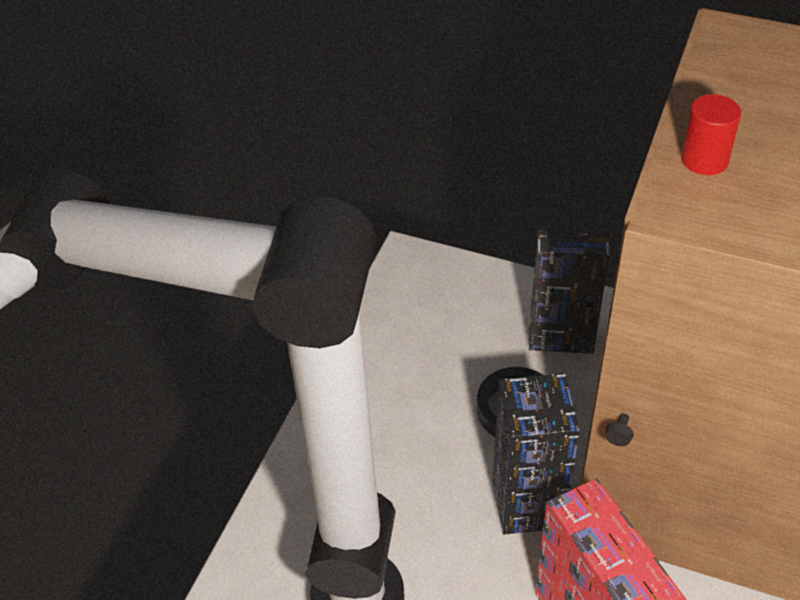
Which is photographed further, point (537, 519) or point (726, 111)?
point (537, 519)

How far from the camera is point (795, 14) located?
3240 millimetres

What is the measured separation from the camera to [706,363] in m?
1.001

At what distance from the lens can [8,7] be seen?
11.071ft

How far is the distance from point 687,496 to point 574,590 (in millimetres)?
155

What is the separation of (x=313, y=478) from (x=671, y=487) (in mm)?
383

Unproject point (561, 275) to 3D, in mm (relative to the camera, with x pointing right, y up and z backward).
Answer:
(196, 30, -1360)

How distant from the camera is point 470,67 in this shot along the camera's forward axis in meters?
3.112

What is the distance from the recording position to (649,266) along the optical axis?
0.941 m

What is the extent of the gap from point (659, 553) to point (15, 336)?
1706mm

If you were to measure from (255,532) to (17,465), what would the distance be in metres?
1.140

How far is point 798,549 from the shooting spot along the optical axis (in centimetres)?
114.9

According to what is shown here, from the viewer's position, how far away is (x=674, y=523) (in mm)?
1196

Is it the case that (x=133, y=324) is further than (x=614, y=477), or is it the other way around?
(x=133, y=324)

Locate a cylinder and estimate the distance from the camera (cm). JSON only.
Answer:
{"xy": [710, 134], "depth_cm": 93.1}

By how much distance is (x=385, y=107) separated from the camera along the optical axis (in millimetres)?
3004

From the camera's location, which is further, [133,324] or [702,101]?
[133,324]

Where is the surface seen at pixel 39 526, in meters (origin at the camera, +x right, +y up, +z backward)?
(-0.698, -0.438, -2.168)
